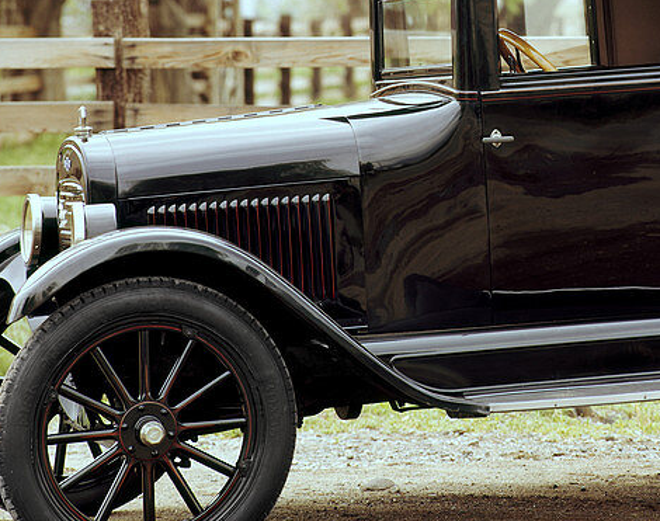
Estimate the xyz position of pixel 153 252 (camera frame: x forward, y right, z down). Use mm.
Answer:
(4069, -492, -27)

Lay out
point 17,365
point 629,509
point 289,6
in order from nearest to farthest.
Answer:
1. point 17,365
2. point 629,509
3. point 289,6

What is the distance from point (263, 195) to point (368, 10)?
1.07 meters

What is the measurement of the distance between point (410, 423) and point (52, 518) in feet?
8.84

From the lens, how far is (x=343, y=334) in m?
4.06

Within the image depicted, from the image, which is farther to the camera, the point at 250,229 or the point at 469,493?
the point at 469,493

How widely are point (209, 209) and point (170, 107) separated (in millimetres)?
3738

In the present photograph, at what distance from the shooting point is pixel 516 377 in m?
4.22

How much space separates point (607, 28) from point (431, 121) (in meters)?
0.67

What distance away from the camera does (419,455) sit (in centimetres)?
577

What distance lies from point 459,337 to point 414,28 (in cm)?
105

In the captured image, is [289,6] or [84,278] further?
[289,6]

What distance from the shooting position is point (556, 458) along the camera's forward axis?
562 cm

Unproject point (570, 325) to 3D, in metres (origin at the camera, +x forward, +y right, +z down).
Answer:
(4.26, 0.73, 0.20)

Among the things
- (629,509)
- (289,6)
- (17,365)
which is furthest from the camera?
(289,6)

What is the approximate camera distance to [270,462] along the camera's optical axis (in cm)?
405

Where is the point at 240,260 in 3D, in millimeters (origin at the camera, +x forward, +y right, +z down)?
(4011, -246, -2)

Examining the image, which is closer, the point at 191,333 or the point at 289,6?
the point at 191,333

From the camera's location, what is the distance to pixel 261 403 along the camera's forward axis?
13.3 feet

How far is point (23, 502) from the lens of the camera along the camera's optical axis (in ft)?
13.0

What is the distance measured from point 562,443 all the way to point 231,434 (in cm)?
143

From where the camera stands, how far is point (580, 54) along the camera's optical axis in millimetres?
4398

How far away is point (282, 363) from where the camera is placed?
13.4ft
